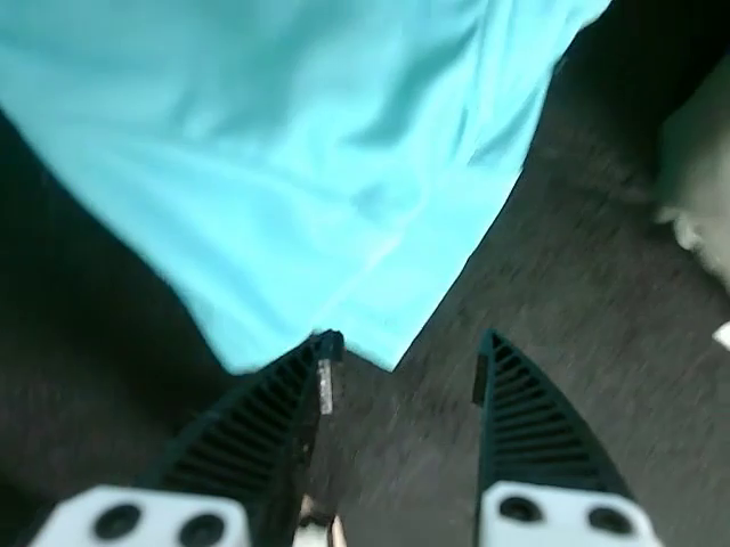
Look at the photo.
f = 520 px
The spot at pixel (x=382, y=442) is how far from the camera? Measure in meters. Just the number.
0.252
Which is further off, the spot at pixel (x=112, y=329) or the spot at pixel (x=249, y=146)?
spot at pixel (x=112, y=329)
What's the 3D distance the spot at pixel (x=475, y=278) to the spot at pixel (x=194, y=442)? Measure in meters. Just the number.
0.159
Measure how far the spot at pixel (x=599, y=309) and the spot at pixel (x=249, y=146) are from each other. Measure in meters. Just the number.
0.166
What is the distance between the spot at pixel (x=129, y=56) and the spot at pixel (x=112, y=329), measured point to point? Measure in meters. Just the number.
0.117
